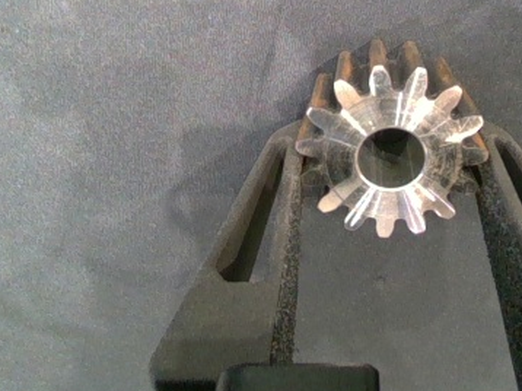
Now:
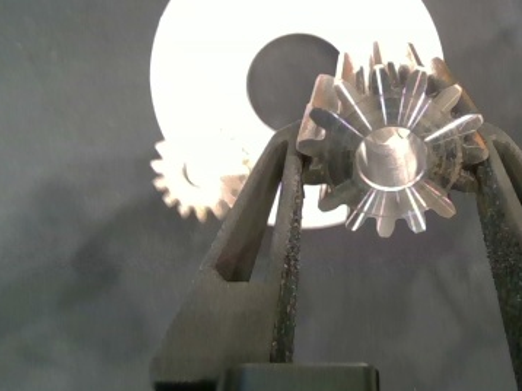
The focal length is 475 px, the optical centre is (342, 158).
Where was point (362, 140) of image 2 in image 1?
moved
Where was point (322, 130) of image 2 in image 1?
moved
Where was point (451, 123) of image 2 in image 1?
moved
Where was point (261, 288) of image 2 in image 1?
on the gripper
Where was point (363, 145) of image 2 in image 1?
moved
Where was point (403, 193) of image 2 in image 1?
moved
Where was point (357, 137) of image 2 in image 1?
moved
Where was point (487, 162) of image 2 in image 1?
on the gripper
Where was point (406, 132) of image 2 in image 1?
moved
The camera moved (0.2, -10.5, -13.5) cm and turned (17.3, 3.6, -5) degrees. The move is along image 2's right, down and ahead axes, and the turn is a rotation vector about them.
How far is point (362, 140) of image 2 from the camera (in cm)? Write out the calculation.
Same point in image 1: it moved, so can't triangulate
Depth by eye ≈ 10.4 cm
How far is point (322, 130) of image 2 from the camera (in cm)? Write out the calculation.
Same point in image 1: it moved, so can't triangulate
Depth by eye ≈ 10.6 cm
